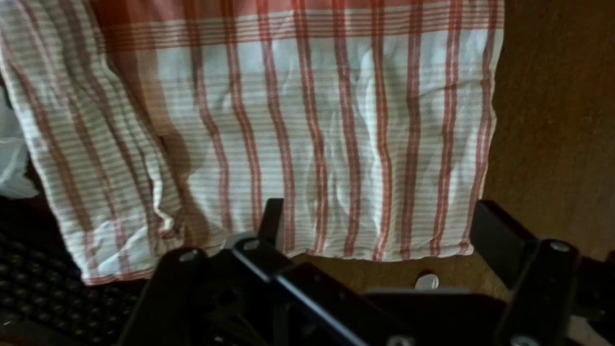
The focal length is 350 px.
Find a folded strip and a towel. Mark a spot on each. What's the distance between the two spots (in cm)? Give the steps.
Folded strip: pixel (91, 158), depth ≈ 30.0 cm
Towel: pixel (326, 129), depth ≈ 29.4 cm
Gap across the image ≈ 20.1 cm
Depth gap = 30.0 − 29.4 = 0.6 cm
Distance = √(gap across the image² + depth gap²) = √(20.1² + 0.6²) = 20.1 cm
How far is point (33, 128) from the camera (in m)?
0.275
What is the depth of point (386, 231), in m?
0.305
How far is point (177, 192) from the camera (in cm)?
31.2
